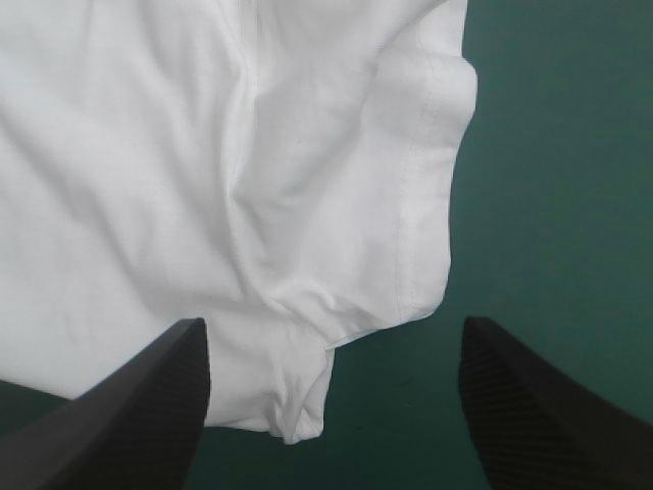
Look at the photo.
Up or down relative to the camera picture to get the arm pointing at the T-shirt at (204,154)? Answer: Shift up, then it points at the T-shirt at (204,154).
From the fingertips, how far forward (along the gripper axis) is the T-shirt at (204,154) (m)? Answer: 0.124 meters more.
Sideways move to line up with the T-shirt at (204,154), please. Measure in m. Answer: Best guess: 0.057 meters left.
